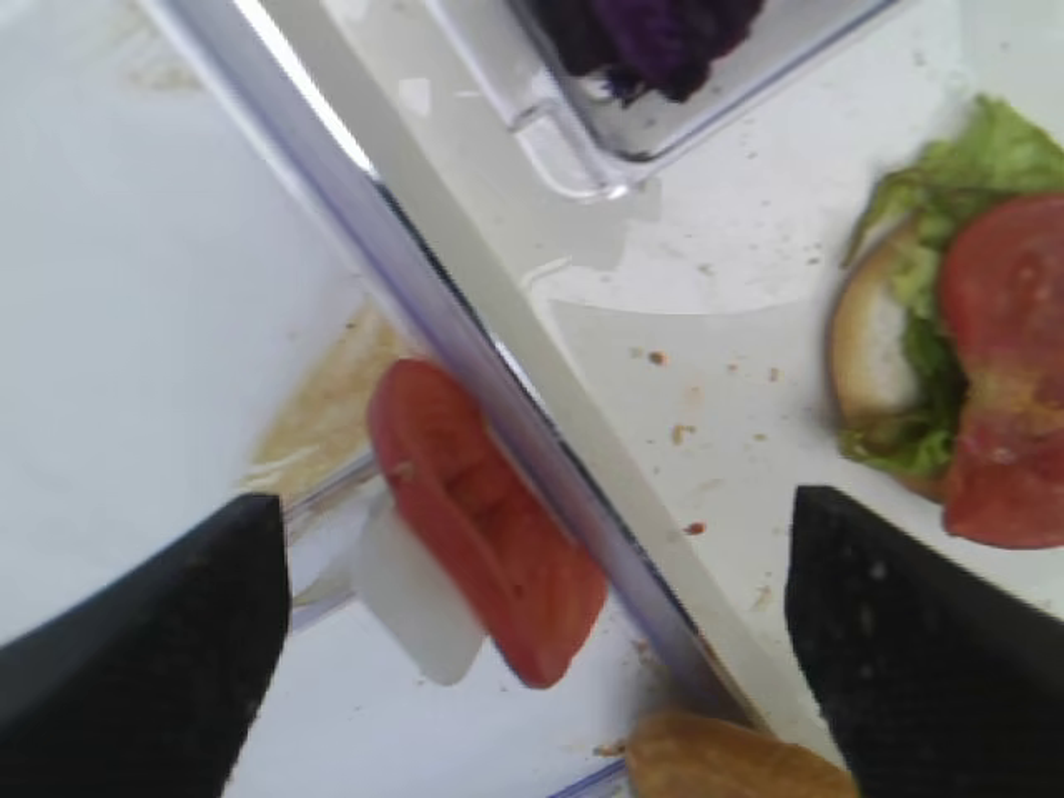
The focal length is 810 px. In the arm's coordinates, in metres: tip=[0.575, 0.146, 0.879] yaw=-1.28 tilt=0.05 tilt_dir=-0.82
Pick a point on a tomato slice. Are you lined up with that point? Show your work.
Tomato slice: at (529, 582)
Where the gripper would land: (519, 370)
Gap right in the image ≈ 0.001 m
Gap up in the image ≈ -0.041 m
Image right, in the arm's axes = (cos(yaw), sin(yaw)) = (cos(-1.28), sin(-1.28)) = (0.287, -0.958)
Image up, in the arm's axes = (-sin(yaw), cos(yaw)) = (0.958, 0.287)
Move = gap right × image right + gap up × image up = 0.001 × (0.287, -0.958) + (-0.041) × (0.958, 0.287) = (-0.039, -0.013) m
Target = tip + move = (0.575, 0.146) + (-0.039, -0.013) = (0.536, 0.133) m
Length of the move = √((-0.039)² + (-0.013)²) = 0.041 m
Lined up (within 0.02 m)? 0.041 ≥ 0.02, so no
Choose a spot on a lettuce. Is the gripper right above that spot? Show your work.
Lettuce: at (1003, 158)
Where the gripper would land: (519, 370)
Gap right in the image ≈ 0.110 m
Gap up in the image ≈ 0.046 m
Image right, in the arm's axes = (cos(yaw), sin(yaw)) = (cos(-1.28), sin(-1.28)) = (0.287, -0.958)
Image up, in the arm's axes = (-sin(yaw), cos(yaw)) = (0.958, 0.287)
Move = gap right × image right + gap up × image up = 0.110 × (0.287, -0.958) + 0.046 × (0.958, 0.287) = (0.076, -0.092) m
Target = tip + move = (0.575, 0.146) + (0.076, -0.092) = (0.651, 0.054) m
Length of the move = √(0.076² + (-0.092)²) = 0.119 m
Lined up (within 0.02 m)? 0.119 ≥ 0.02, so no
